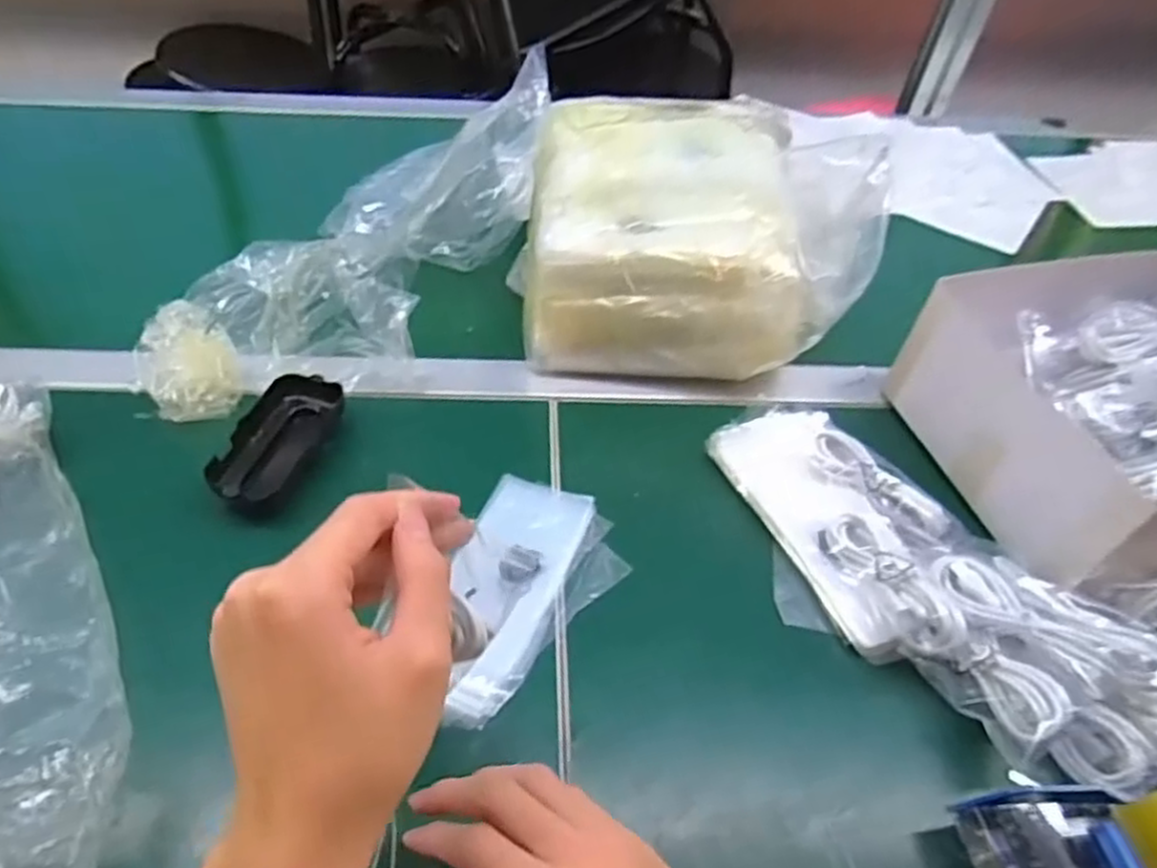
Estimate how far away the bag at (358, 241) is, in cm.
57.8
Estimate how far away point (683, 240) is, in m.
0.517
